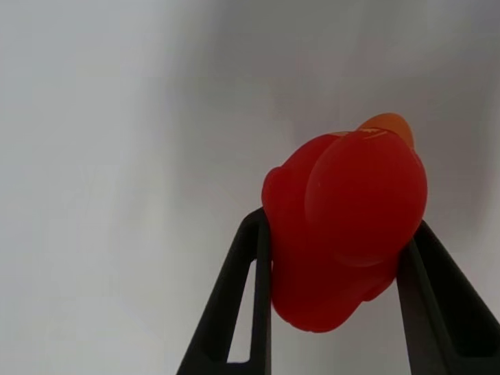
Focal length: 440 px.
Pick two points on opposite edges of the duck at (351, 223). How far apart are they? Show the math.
Real size ≈ 3.6 cm
Edge pixels: (271, 232), (422, 216)
Size in the image = √((422 − 271)² + (232 − 216)²) = 152 px
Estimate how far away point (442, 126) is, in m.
0.150
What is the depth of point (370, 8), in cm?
14.3
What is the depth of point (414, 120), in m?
0.149
